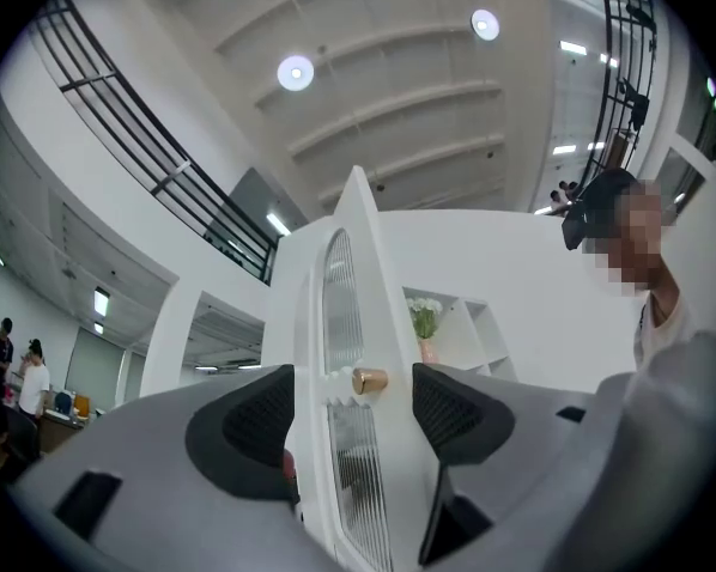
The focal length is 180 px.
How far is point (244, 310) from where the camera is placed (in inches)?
63.05

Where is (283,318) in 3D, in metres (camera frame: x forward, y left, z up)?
(1.621, 0.704, -0.316)

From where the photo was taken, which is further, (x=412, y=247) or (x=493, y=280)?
(x=412, y=247)

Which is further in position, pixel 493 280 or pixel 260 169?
pixel 260 169

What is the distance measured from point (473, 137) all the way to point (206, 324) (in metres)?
6.559

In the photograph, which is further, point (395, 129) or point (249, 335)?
point (395, 129)

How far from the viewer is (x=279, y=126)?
2.965m

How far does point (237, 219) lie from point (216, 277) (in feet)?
3.727

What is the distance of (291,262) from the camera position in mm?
2050

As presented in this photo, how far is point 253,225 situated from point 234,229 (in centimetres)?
33.0

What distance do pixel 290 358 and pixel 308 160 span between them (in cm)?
438.6

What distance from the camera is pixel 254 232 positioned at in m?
2.325

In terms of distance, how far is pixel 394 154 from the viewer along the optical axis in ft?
12.356

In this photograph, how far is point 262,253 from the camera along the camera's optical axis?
2.362 m

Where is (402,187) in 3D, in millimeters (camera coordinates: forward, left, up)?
(4321, -1196, 2601)

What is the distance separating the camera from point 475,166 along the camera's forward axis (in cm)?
373.2

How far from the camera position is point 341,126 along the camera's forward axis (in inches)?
123.35
